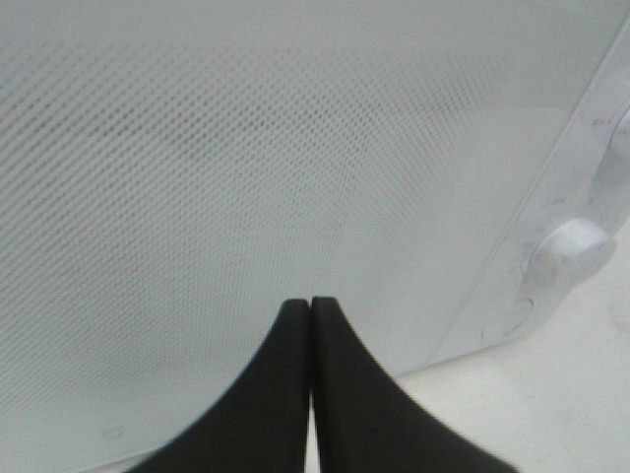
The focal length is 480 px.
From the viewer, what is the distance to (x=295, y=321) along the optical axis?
104mm

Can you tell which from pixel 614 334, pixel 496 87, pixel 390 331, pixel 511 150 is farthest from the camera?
pixel 614 334

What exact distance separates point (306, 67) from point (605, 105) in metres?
0.144

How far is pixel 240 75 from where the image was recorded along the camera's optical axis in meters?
0.134

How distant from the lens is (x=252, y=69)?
13.5 cm

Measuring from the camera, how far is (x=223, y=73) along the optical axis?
0.433 feet

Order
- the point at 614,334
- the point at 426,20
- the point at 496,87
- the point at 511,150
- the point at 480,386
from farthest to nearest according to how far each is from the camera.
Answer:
1. the point at 614,334
2. the point at 480,386
3. the point at 511,150
4. the point at 496,87
5. the point at 426,20

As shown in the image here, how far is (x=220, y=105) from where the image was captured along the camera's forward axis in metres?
0.137

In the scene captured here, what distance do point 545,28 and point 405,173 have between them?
0.225 feet

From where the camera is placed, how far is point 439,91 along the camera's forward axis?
0.548 feet

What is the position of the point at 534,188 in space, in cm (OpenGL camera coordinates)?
(10.2, 1.2, -22.7)

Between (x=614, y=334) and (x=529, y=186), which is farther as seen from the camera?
(x=614, y=334)

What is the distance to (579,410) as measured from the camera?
0.323 metres

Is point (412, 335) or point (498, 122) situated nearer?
point (498, 122)

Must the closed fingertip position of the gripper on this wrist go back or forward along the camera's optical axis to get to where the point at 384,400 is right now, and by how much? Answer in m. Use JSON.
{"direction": "back", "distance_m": 0.045}

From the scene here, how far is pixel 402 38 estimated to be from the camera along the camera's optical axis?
14.9 cm

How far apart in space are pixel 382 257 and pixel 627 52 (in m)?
0.127

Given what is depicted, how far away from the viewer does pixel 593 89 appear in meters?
0.199

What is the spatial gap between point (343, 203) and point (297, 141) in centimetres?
3.5

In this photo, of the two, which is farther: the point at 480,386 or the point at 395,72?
the point at 480,386

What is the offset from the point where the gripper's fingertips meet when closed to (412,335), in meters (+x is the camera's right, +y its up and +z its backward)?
(0.055, -0.034, -0.146)

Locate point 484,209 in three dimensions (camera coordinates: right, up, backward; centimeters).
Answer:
(7.7, 0.3, -22.0)

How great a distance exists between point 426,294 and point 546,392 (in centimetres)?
15.2

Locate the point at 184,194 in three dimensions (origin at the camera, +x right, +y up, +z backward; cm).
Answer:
(-3.9, 0.6, -14.9)

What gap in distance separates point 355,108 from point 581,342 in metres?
0.313

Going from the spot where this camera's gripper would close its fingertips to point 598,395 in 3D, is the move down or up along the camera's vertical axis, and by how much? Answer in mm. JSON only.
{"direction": "down", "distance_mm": 92}

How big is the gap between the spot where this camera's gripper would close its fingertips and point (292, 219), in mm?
62
